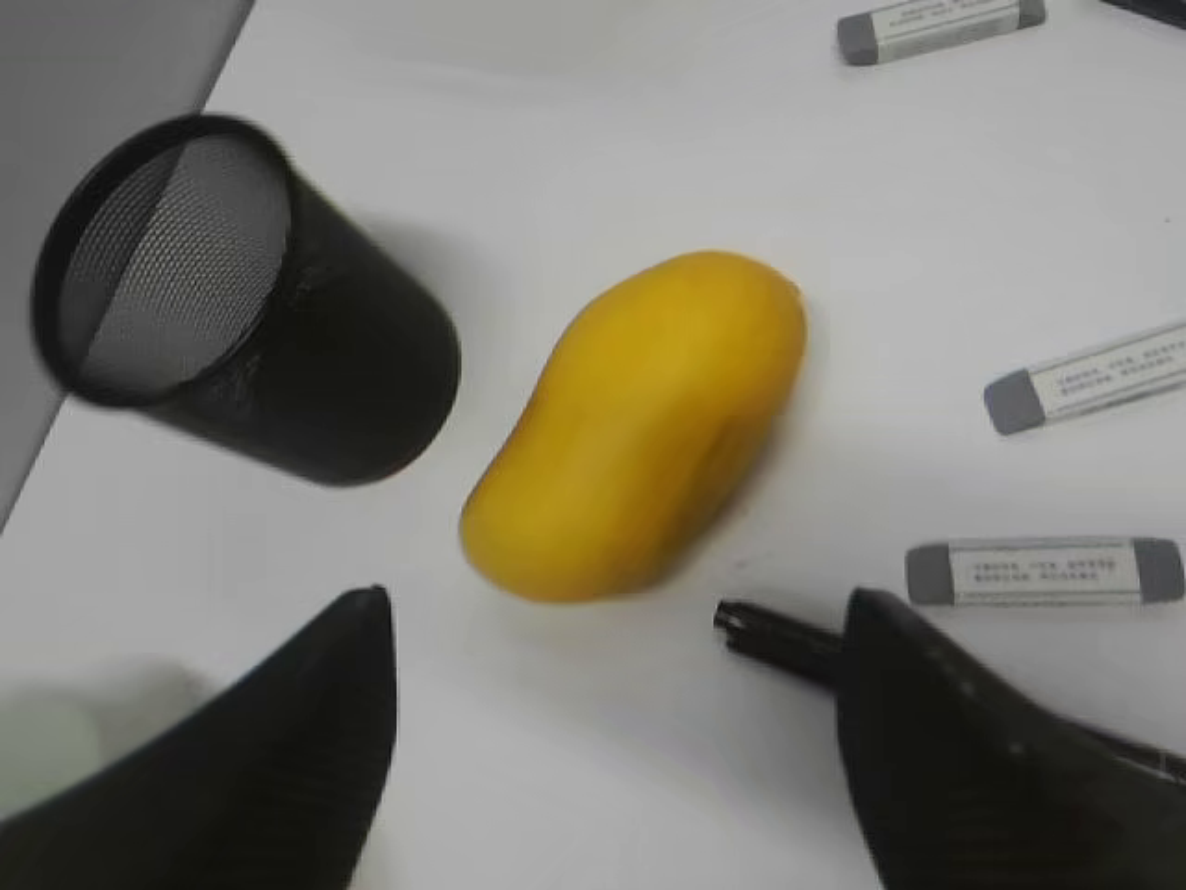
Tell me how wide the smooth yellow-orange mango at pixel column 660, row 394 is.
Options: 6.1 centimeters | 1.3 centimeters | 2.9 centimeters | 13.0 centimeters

6.1 centimeters

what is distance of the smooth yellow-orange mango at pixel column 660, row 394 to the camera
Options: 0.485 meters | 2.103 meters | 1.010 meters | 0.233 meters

0.233 meters

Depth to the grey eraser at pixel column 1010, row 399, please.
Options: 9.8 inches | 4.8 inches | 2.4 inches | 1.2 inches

9.8 inches

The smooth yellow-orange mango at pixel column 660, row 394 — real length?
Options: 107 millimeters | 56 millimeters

107 millimeters

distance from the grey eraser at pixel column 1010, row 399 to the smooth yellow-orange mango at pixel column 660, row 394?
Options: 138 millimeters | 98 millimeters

98 millimeters

